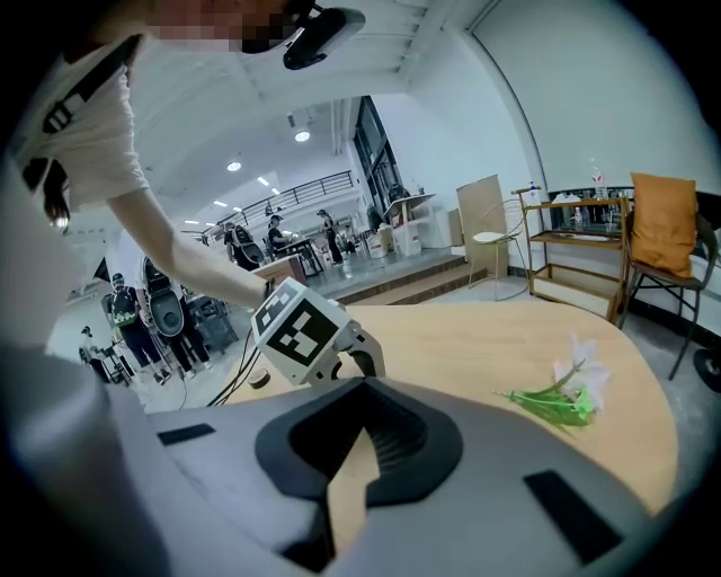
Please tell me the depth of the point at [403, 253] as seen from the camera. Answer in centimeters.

254cm

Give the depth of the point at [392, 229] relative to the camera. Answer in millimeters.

3041mm

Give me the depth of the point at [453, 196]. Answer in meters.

1.83m

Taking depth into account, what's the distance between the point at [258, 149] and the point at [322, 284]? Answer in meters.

5.04m

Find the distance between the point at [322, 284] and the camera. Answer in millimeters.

2358mm

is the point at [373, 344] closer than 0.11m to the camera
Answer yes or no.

No

